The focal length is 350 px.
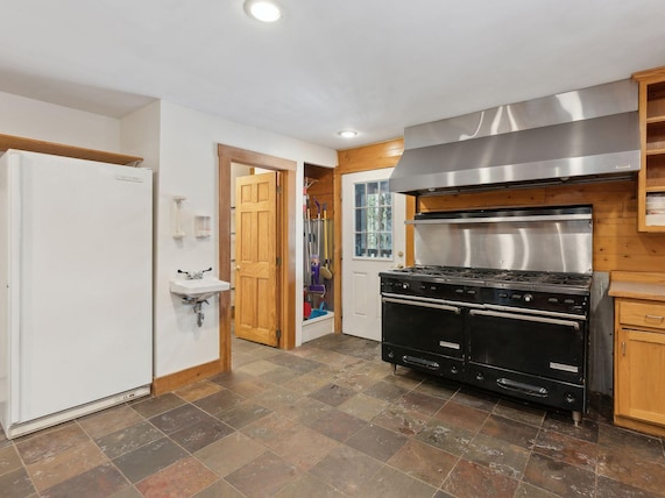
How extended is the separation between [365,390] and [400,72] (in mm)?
2497

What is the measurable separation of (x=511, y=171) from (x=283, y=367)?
8.98 ft

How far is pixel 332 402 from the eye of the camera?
2.79 m

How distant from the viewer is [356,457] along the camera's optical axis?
82.1 inches

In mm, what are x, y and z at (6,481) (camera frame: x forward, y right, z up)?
(1964, -1731, -1238)

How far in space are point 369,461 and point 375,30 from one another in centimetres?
245

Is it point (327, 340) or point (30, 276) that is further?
point (327, 340)

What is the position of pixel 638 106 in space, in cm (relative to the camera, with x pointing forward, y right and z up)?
(242, 219, 102)

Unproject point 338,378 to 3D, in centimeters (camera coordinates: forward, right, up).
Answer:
(323, 6, -119)

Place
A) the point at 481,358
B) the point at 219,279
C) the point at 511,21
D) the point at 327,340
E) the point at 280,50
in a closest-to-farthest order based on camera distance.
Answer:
the point at 511,21 → the point at 280,50 → the point at 481,358 → the point at 219,279 → the point at 327,340

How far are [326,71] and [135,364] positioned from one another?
8.69 ft

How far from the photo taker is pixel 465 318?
9.14ft

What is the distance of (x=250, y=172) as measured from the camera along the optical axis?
17.2 ft

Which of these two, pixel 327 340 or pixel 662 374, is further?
pixel 327 340

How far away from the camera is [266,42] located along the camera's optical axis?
209 cm

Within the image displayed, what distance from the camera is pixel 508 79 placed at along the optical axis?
2512mm

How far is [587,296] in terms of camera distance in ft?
7.47

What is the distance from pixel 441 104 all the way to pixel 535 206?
124 centimetres

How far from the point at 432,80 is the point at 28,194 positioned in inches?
112

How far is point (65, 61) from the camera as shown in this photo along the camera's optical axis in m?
2.39

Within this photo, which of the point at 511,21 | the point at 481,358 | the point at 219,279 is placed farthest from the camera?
the point at 219,279

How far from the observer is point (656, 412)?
7.05 feet

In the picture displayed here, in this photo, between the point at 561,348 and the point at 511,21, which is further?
the point at 561,348
